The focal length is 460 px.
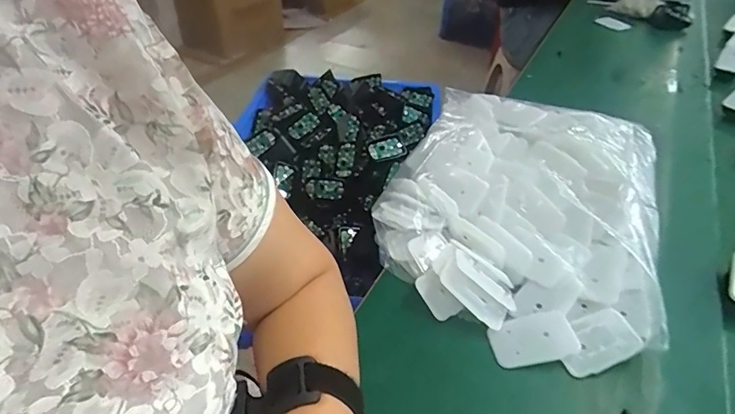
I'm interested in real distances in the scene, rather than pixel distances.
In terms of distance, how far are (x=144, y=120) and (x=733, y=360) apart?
48.5 centimetres

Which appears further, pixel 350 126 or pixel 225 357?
pixel 350 126

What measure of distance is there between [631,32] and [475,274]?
2.668 ft

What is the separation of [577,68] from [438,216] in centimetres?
80.2

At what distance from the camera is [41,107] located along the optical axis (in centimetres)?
17.0

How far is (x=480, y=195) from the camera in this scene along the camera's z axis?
0.479 meters

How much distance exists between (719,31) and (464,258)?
819 mm

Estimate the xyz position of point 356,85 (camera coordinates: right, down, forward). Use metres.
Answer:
(-0.023, -0.249, 0.939)

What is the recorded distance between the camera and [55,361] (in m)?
0.166

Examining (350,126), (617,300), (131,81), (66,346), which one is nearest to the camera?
(66,346)

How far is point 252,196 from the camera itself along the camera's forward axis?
27.3 cm

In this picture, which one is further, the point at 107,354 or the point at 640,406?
the point at 640,406

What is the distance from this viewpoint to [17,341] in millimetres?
153

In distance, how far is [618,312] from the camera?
403 millimetres

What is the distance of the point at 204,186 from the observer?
0.215m

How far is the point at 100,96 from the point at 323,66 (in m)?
2.536

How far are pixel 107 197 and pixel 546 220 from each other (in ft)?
1.336

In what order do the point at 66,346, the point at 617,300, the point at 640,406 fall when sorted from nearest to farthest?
the point at 66,346 → the point at 640,406 → the point at 617,300

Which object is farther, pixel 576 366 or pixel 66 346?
pixel 576 366

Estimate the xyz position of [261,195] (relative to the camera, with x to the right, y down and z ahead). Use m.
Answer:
(-0.066, -0.007, 0.283)

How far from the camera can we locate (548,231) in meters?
0.465

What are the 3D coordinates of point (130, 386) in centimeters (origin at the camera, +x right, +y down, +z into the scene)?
(-9.5, 7.1, 18.2)

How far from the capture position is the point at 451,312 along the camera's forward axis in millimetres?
410
